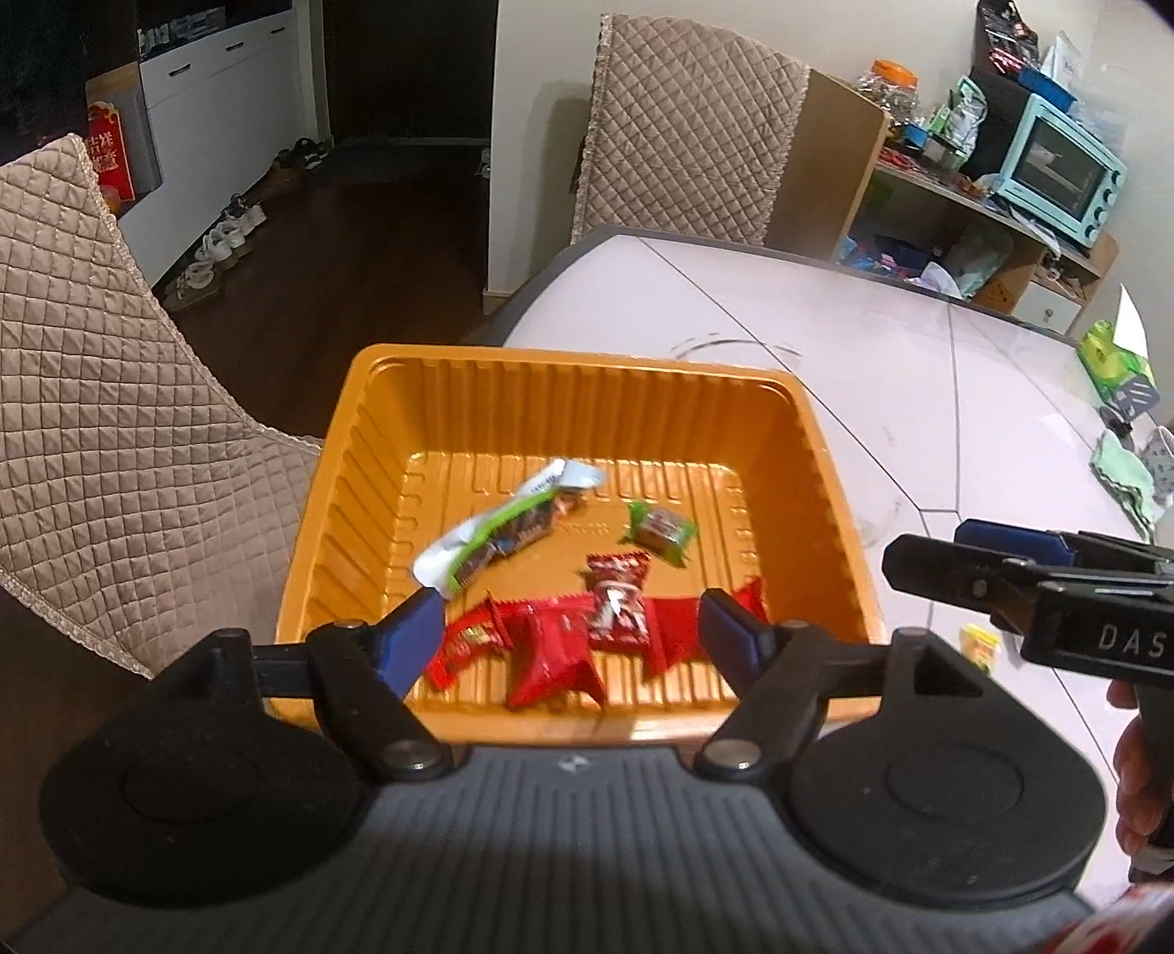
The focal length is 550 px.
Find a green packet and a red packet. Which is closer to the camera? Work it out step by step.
Green packet: pixel (662, 531), depth ~ 30.6 cm
Red packet: pixel (478, 634), depth ~ 25.4 cm
Comparison: 25.4 < 30.6
Closer to the camera: red packet
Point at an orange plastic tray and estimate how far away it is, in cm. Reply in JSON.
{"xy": [434, 435], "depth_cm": 33.3}
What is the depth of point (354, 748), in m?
0.06
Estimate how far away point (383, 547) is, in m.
0.29
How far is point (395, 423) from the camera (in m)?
0.32
